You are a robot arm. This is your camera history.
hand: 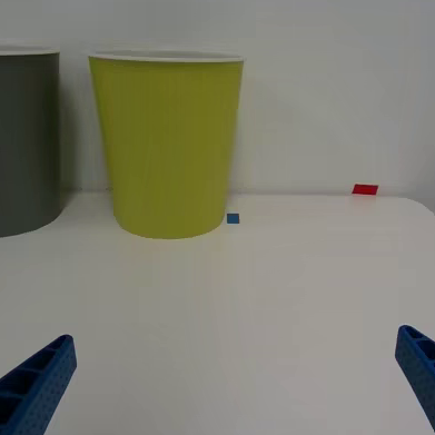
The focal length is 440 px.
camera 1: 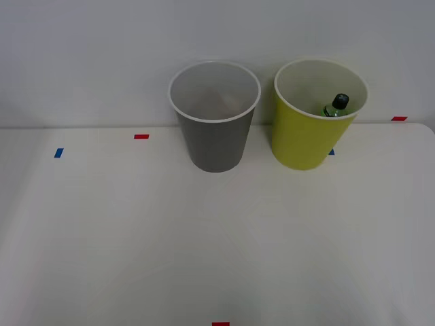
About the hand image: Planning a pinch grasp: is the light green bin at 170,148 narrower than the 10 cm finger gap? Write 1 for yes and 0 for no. 0
